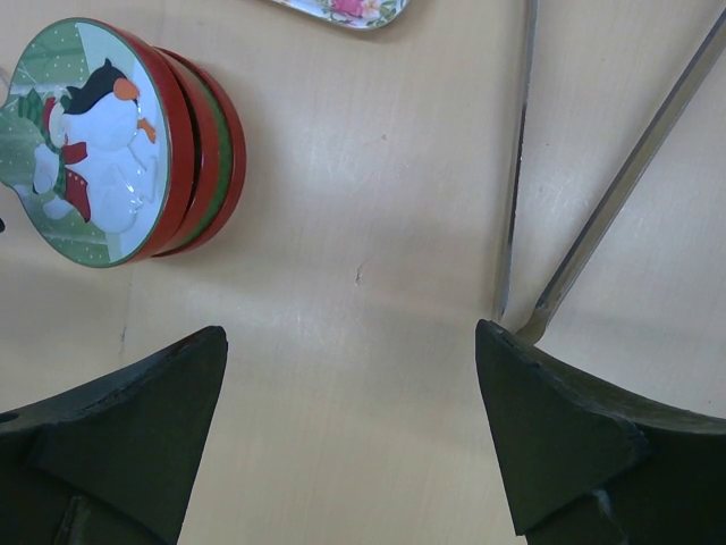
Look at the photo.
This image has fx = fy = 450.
Camera-to-point at (272, 160) range?
23.7 cm
In this picture, how far from the camera is the point at (627, 311)?
20.7 cm
How far apart, point to point, are the point at (149, 211) and the point at (429, 262)?
13.3 cm
What's the camera depth reading for the point at (563, 67)?
19.8 cm
From the camera's point of view, is the point at (149, 211) more than 13 cm away?
Yes
I want to know how far the point at (429, 262) is from the camera.
22.6 cm
depth from camera for the point at (420, 41)
21.0 cm
Can you tell how far the point at (447, 107) is from the camera?
21.2 cm
